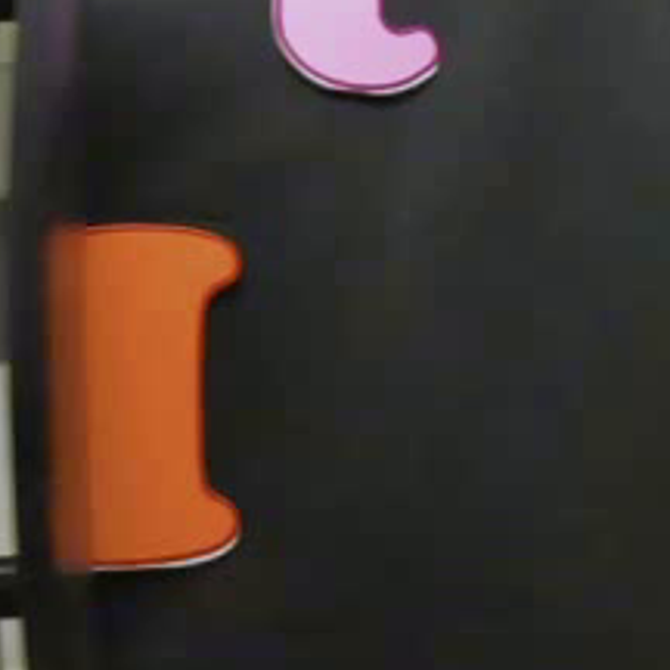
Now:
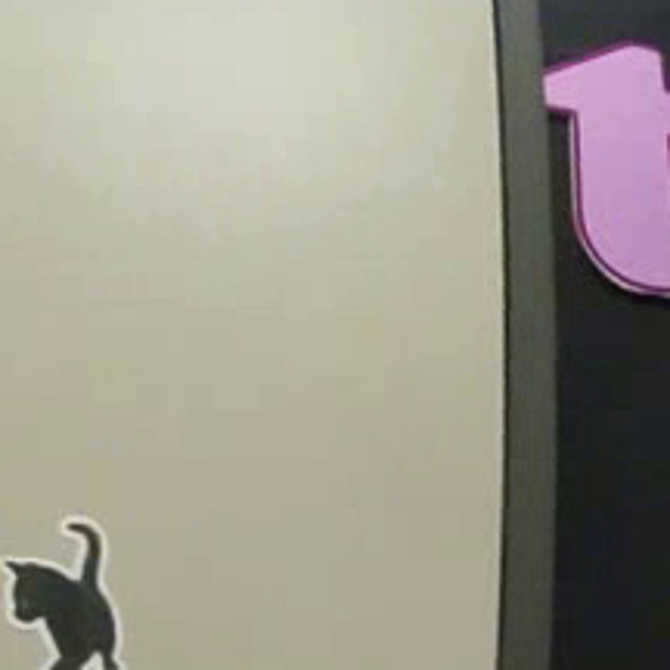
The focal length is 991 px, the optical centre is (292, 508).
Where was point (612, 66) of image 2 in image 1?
out of view
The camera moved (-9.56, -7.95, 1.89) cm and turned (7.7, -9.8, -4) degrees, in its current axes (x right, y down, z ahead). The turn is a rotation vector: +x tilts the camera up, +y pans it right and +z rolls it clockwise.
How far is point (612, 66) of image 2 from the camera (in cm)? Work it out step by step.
Match in image 1: out of view, so can't triangulate
Depth by eye ≈ 83.5 cm
